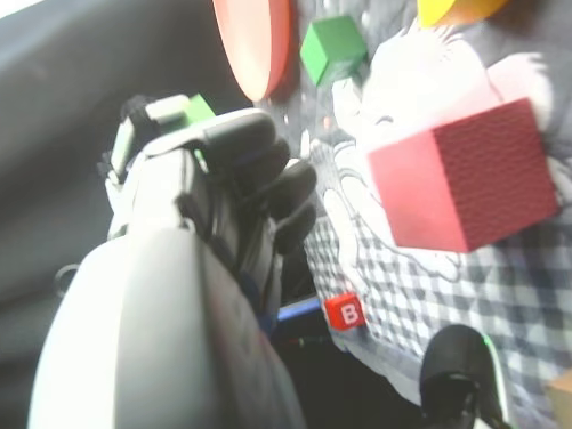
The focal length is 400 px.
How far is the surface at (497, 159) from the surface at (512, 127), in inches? Just about 0.6 inches.
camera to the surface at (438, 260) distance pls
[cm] Roughly 23.6 centimetres from the viewpoint.
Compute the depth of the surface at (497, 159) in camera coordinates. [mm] 142 millimetres from the camera.
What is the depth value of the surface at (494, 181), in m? The surface at (494, 181) sits about 0.141 metres away.
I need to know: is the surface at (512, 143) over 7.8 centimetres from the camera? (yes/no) yes
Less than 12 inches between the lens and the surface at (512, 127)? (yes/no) yes
